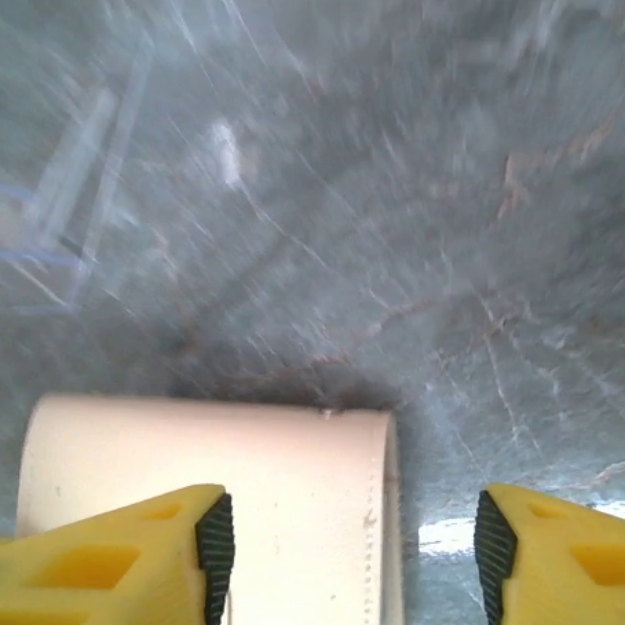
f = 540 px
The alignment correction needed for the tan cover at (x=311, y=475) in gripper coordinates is 1.1cm to the left and 2.5cm down.
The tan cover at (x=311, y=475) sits 4.3cm from the gripper's fingertips.
